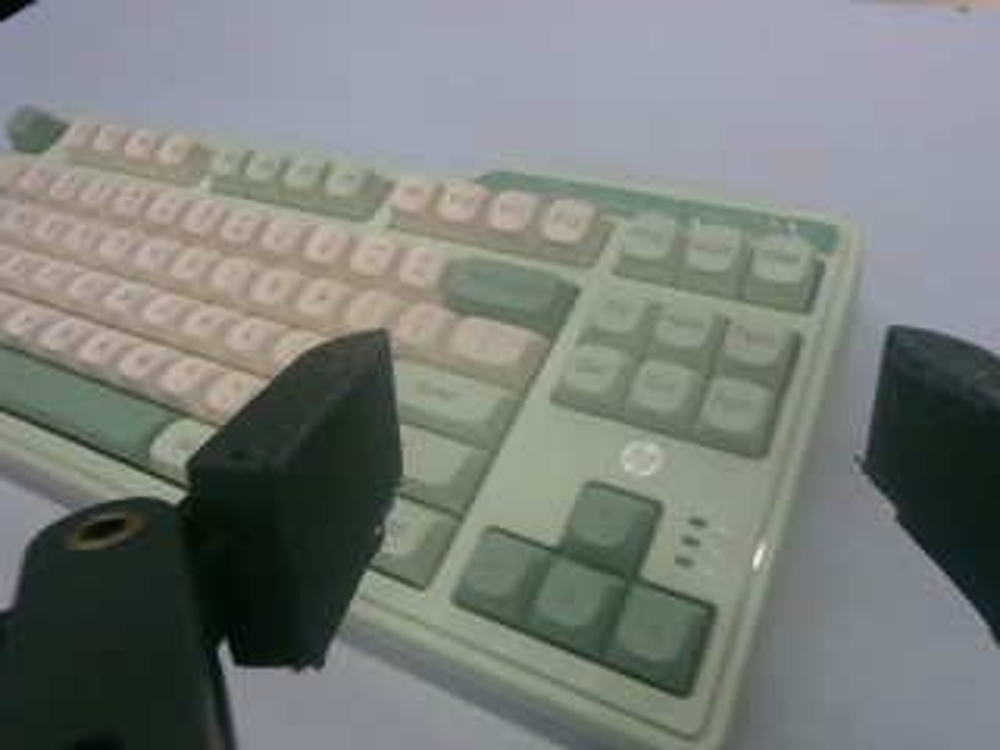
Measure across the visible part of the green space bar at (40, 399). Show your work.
True size ≈ 1.7 cm
Edges: (32, 419), (54, 367)
Size in pixels = √((54 − 32)² + (419 − 367)²) = 56 px
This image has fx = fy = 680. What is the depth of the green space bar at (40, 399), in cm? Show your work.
Depth = focal length × true size / size in pixels = 680 × 1.7 / 56 = 20.6 cm
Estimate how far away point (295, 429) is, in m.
0.07
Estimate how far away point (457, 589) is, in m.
0.15
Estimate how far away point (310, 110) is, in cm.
34.4
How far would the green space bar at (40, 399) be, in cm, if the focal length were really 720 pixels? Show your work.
Depth = focal length × true size / size in pixels = 720 × 1.7 / 56 = 21.9 cm
